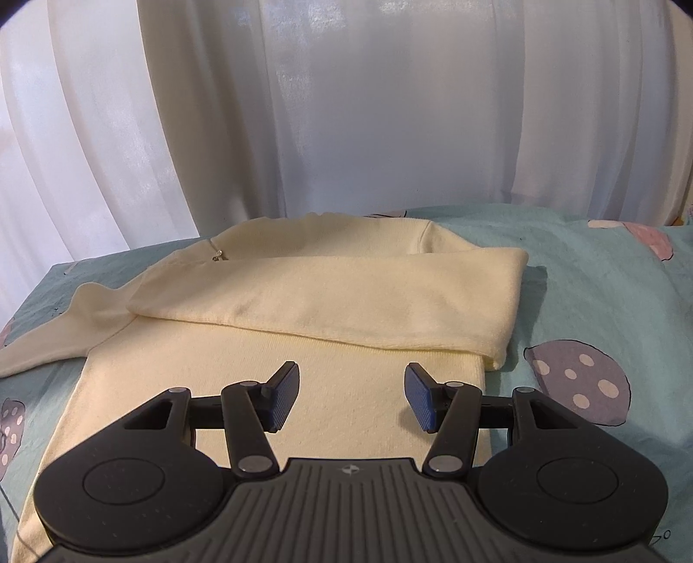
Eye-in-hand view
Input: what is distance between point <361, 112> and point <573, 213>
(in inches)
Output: 14.5 in
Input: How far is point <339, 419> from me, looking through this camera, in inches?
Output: 7.6 in
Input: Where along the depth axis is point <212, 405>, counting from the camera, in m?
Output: 0.086 m
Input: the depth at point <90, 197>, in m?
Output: 0.458 m
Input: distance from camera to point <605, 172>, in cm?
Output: 37.6 cm
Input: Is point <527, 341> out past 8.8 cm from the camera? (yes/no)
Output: yes
